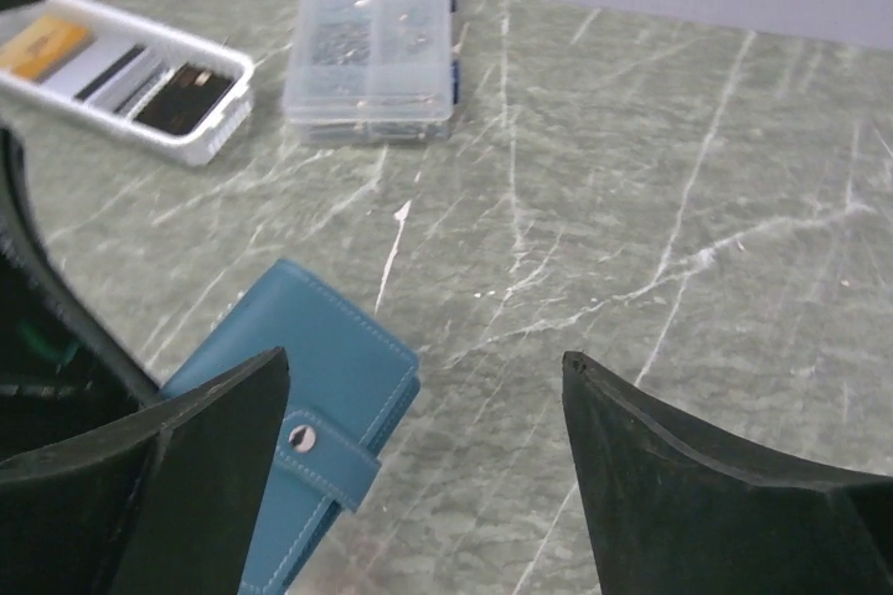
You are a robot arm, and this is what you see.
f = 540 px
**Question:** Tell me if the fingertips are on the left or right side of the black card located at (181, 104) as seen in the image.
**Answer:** right

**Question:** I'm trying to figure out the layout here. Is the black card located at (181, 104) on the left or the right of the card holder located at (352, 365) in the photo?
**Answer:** left

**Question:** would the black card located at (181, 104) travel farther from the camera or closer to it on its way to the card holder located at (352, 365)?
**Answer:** closer

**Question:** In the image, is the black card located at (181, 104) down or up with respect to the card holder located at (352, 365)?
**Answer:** up

